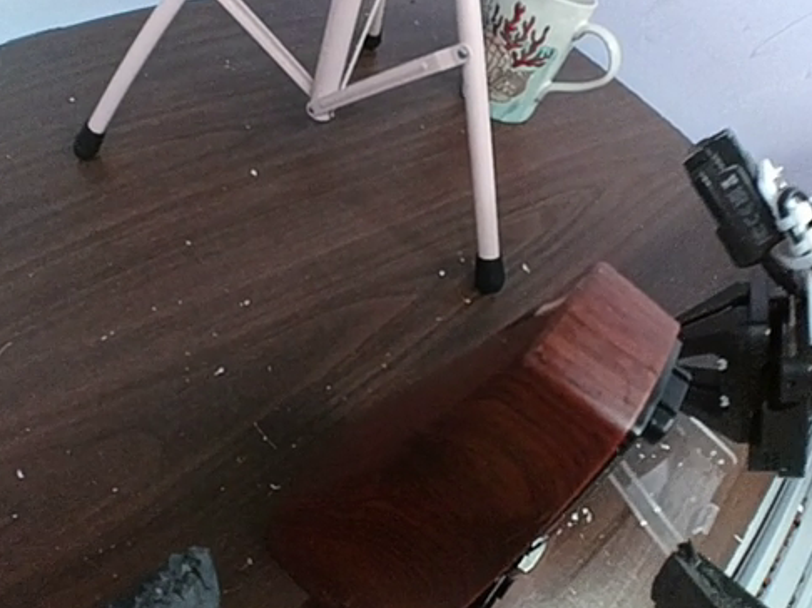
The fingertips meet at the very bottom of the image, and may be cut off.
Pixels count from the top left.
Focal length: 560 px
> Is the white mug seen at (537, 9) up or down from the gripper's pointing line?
up
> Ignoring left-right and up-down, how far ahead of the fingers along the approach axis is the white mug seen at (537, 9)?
around 0.414m
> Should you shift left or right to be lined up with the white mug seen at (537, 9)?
right
